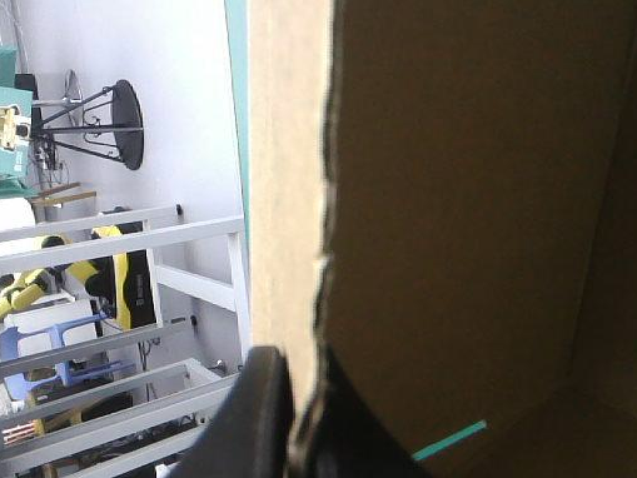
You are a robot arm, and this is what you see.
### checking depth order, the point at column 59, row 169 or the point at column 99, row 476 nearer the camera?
The point at column 99, row 476.

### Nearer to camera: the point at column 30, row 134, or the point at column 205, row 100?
The point at column 205, row 100.

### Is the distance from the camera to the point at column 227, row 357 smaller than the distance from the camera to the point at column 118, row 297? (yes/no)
Yes.

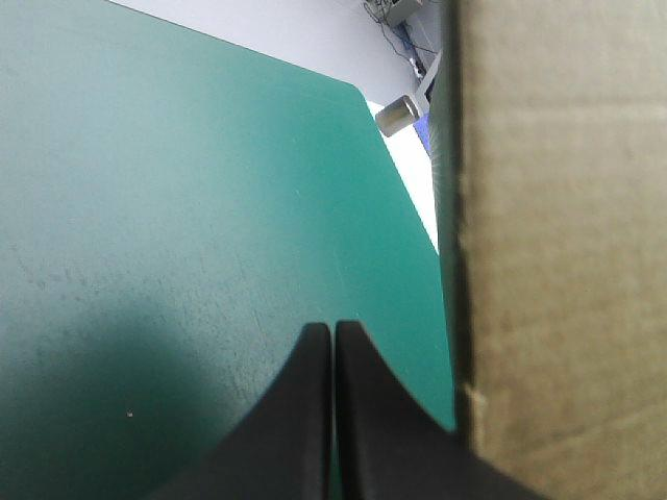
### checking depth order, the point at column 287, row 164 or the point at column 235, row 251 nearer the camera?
The point at column 235, row 251.

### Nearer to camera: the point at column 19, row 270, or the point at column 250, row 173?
The point at column 19, row 270.

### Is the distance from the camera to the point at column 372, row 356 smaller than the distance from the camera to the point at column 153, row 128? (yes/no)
Yes.

